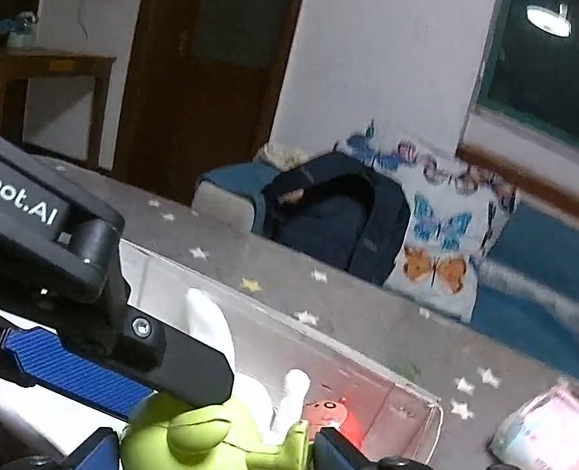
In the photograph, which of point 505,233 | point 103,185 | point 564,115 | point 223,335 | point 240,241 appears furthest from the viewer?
point 564,115

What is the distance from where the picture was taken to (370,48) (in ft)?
6.364

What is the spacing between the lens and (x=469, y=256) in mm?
1580

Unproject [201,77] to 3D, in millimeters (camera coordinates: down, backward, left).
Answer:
(-822, -2436, 425)

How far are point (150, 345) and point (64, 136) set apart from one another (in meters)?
2.862

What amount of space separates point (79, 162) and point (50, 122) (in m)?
0.318

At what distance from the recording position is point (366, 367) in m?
0.308

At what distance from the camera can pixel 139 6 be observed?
88.66 inches

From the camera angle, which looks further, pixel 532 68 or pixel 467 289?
pixel 532 68

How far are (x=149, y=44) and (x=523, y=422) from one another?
2415mm

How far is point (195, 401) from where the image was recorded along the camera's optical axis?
12.6cm

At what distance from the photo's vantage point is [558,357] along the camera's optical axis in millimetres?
1391

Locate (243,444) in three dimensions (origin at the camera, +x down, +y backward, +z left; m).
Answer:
(0.059, -0.131, 0.012)

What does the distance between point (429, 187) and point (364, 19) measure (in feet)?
2.657

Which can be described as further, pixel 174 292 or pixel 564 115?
pixel 564 115

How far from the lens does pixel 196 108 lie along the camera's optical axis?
2478 millimetres

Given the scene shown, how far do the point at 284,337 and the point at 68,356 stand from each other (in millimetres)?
197

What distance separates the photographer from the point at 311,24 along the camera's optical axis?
1997 mm

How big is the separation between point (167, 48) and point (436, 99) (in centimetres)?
136.6

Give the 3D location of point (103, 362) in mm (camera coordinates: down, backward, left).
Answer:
(33, -118, 48)

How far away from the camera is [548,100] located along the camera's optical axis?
226.0 centimetres

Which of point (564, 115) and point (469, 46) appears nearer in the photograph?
point (469, 46)

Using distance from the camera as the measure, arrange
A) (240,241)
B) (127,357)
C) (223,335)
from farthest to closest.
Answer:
(240,241) > (223,335) > (127,357)
